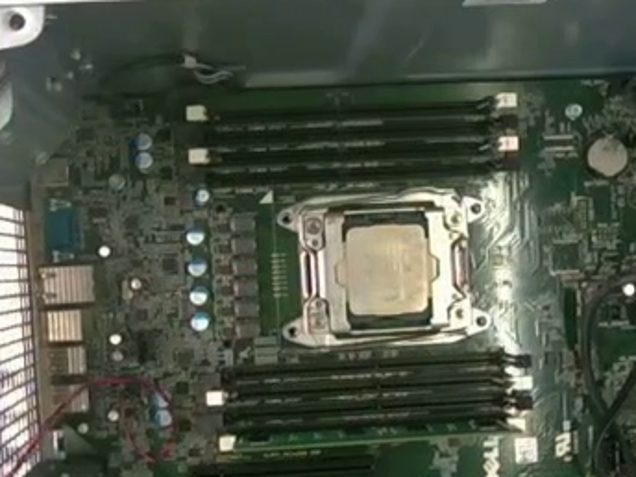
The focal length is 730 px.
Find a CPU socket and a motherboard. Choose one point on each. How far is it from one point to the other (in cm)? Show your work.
CPU socket: at (383, 257), depth: about 35.3 cm
Motherboard: at (309, 293), depth: about 35.5 cm
Difference in the image plane: about 4.0 cm
Depth difference = 35.5 - 35.3 = 0.2 cm
Distance = sqrt(difference in the image plane^2 + depth difference^2) = sqrt(4.0^2 + 0.2^2) = 4.0 cm
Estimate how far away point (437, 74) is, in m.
0.35
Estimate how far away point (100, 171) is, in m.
0.35
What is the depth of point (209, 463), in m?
0.36
